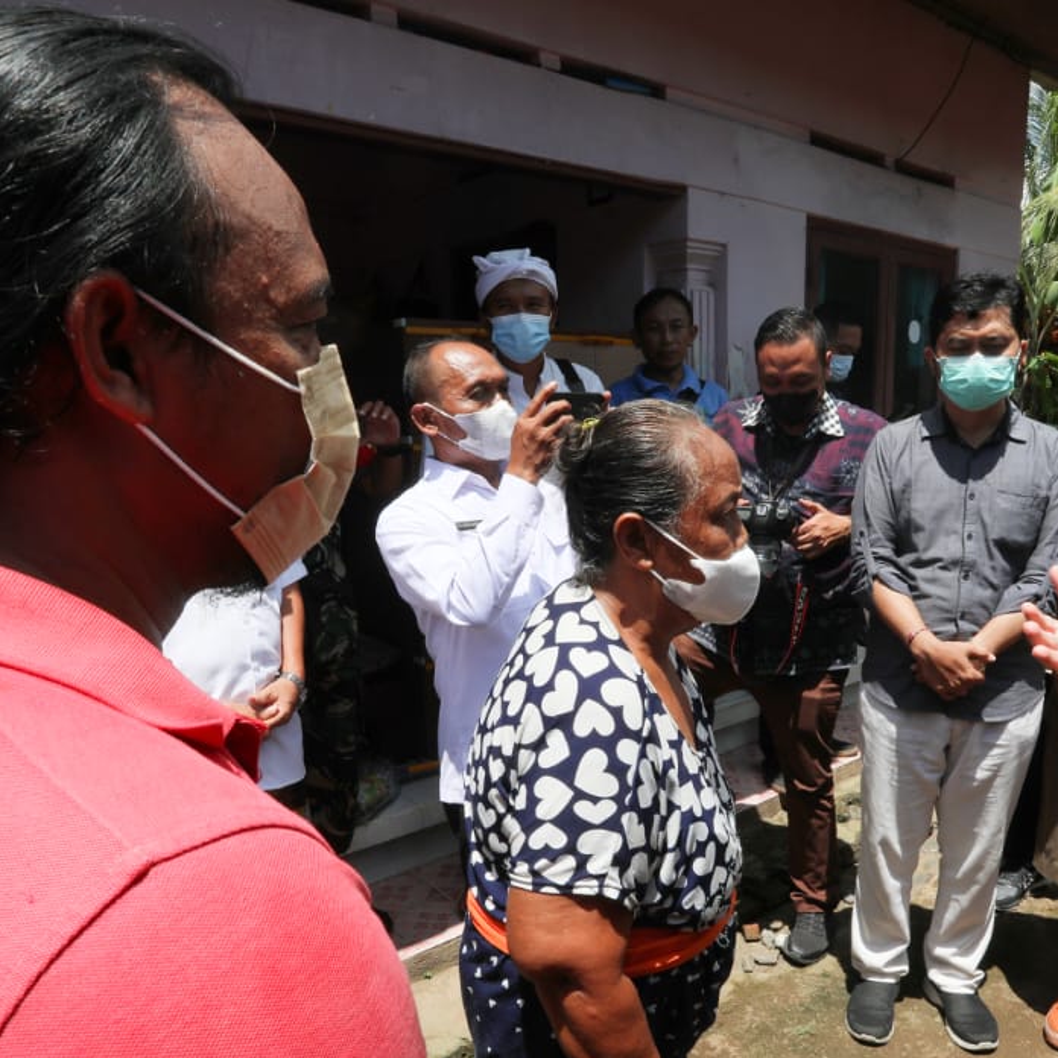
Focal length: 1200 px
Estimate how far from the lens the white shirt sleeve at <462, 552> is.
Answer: 2179 mm.
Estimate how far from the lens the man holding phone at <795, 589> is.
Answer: 2656 mm.
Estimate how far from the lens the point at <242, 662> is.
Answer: 2103 mm.
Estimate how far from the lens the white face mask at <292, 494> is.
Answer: 861 mm.
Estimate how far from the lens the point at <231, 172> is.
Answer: 758 mm.
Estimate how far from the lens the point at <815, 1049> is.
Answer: 2417 mm.
